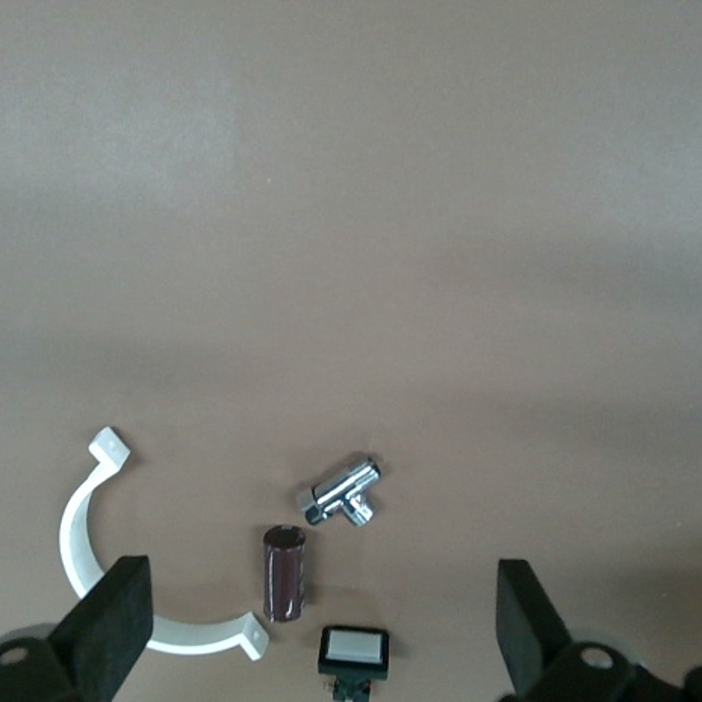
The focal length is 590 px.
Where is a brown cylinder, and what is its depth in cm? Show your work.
Position in the image: (283, 572)
Endpoints: (284, 527), (284, 622)
Size in the image = 622 - 527 = 95 px
Real size ≈ 6.8 cm
Distance from the camera = focal length × real size / size in the image = 590 × 6.8 / 95 = 42.2 cm
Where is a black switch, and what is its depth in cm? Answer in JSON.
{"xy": [356, 655], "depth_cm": 41.5}
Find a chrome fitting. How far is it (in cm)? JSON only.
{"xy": [344, 493], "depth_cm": 38.9}
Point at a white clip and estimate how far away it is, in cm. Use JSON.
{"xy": [85, 562], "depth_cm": 42.5}
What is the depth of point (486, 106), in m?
0.33
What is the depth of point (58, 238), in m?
0.37
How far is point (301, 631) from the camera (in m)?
0.45
